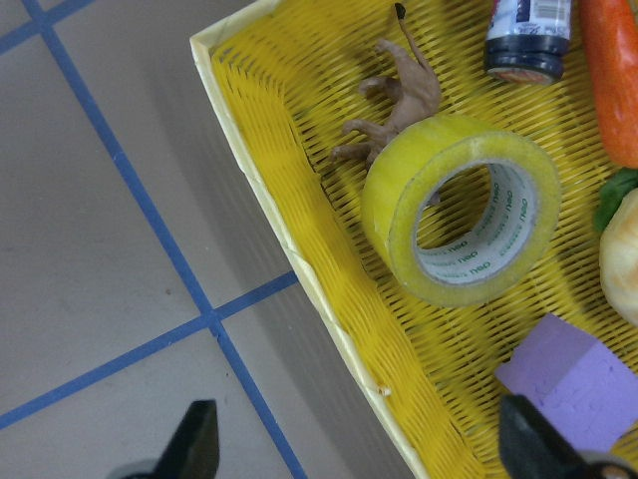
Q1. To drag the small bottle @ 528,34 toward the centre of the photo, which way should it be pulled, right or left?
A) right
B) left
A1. B

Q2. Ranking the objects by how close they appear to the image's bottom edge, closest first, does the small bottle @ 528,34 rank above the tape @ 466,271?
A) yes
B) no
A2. B

